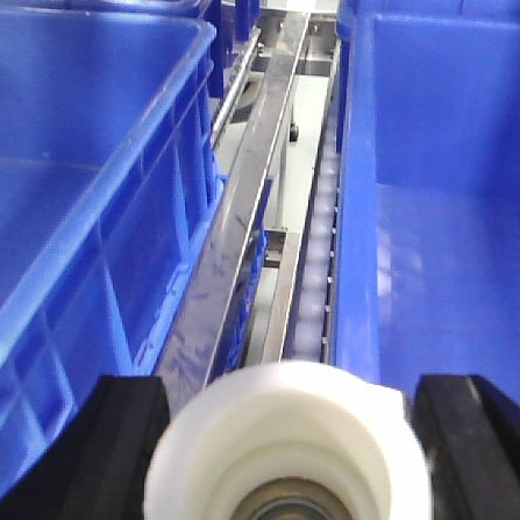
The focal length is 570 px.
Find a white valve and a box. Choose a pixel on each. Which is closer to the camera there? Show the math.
White valve: at (286, 436), depth ≈ 10.7 cm
Box: at (500, 266), depth ≈ 49.2 cm
Compare the depths: 10.7 < 49.2
Closer: white valve
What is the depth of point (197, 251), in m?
0.523
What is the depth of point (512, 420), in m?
0.091
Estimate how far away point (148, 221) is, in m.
0.407
